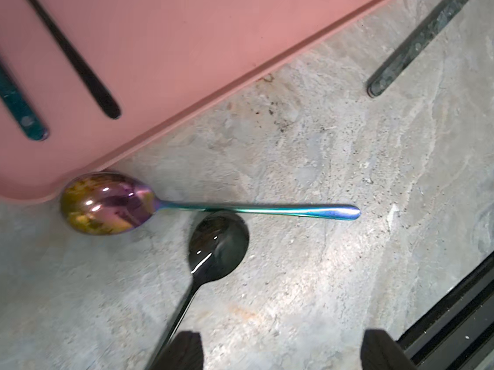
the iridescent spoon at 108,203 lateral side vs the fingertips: left
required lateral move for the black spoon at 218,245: left
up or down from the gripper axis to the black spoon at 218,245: down
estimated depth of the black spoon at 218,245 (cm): 20.1
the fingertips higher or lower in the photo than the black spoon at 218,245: lower
